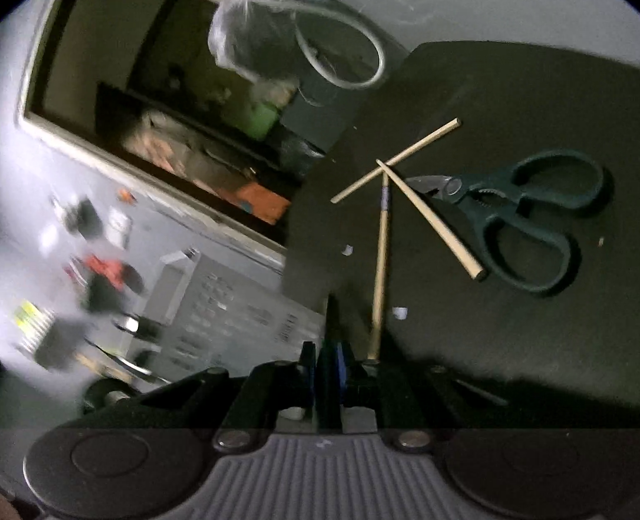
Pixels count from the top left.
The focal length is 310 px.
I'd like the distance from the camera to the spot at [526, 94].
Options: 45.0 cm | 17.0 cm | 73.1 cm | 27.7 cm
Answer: 17.0 cm
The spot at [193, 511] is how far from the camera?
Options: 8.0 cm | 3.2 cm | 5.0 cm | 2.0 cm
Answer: 3.2 cm
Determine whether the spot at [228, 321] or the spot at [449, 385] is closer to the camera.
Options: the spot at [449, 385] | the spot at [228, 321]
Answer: the spot at [449, 385]
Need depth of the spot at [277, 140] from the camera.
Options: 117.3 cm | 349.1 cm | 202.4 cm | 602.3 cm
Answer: 202.4 cm
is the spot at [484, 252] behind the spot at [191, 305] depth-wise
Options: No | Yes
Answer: No
